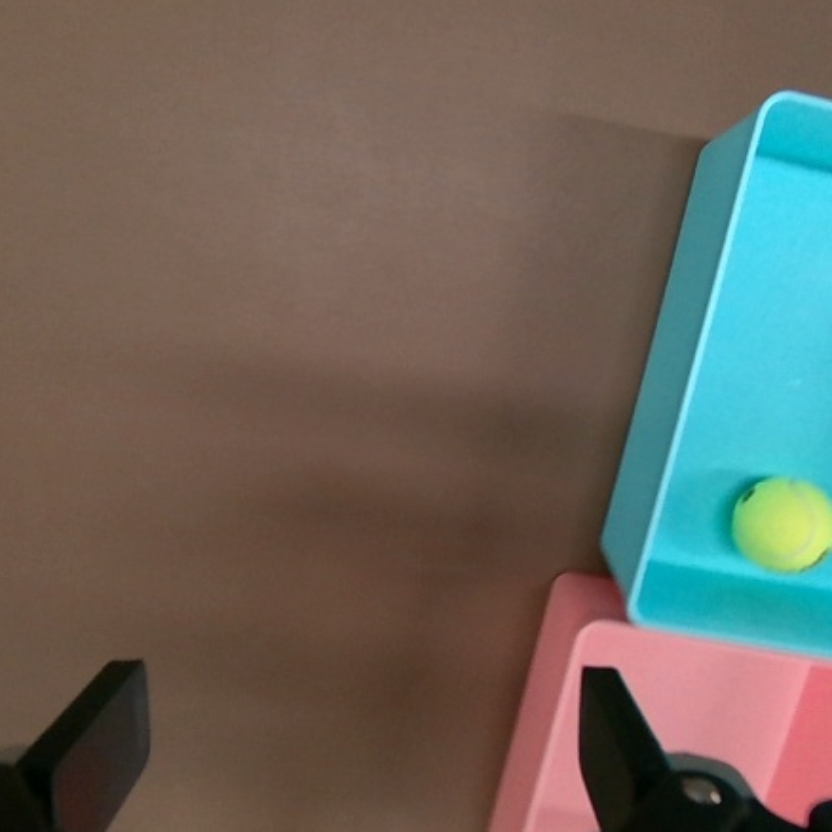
Input: What's the remaining forward stroke to the tennis ball? (in inches) Reply in plain English.
Output: Projected onto the approach axis, the distance from the fingertips to the tennis ball comes to 13.0 inches.
Input: Align with the tennis ball: left or right? Reply in plain English.
Output: Horizontally, the tennis ball is offset from the gripper to the right.
